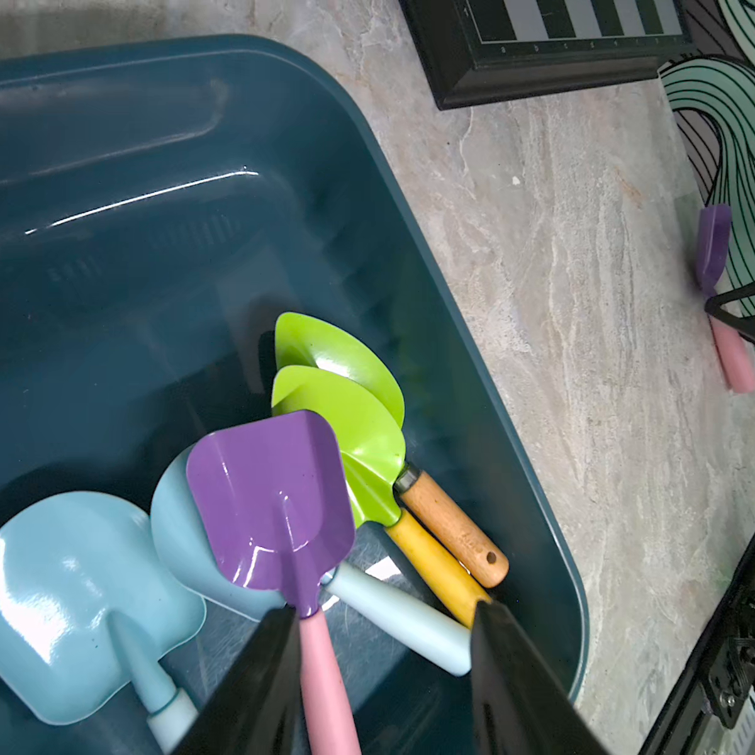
Suppose the purple shovel located at (262, 470) were carried across to the other side of the gripper. Would the gripper then be to the left of it, as the camera sees it?
A. no B. yes
B.
From this camera angle, which side of the pale blue shovel located at (78, 609) should you avoid searching to find the purple shovel located at (262, 470): left or right?
A. left B. right
A.
Does the pale blue shovel located at (78, 609) fall inside the left half of the frame?
A. no B. yes
B.
